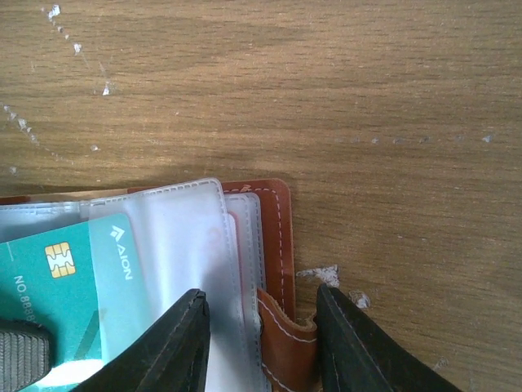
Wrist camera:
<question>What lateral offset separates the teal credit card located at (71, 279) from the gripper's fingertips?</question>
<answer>Looks like 0.065 m left.</answer>
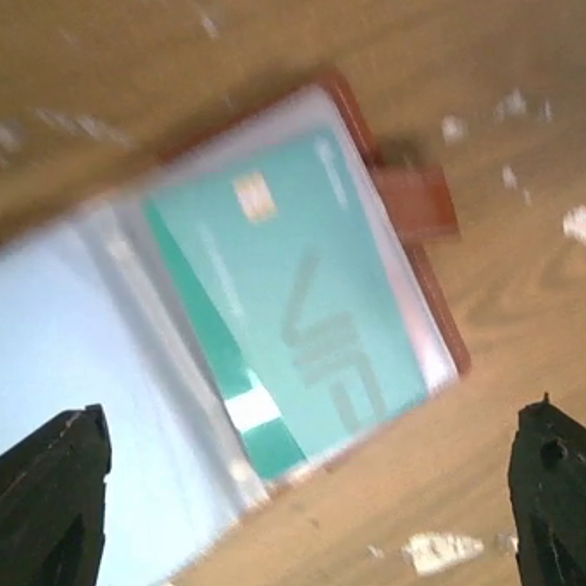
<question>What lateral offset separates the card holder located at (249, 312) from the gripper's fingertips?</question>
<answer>Looks like 0.015 m left.</answer>
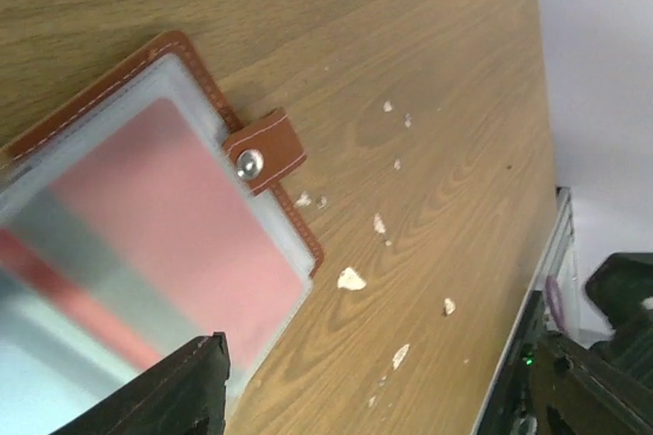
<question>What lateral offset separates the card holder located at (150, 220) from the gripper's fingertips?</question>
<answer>Looks like 0.060 m left.</answer>
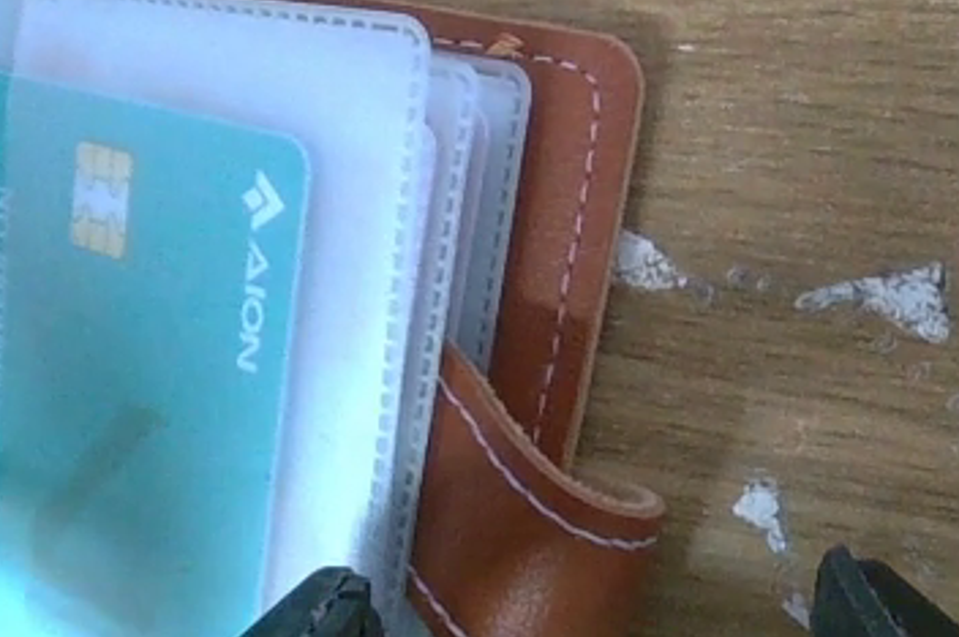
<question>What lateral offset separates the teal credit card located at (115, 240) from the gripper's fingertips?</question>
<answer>Looks like 0.048 m left.</answer>
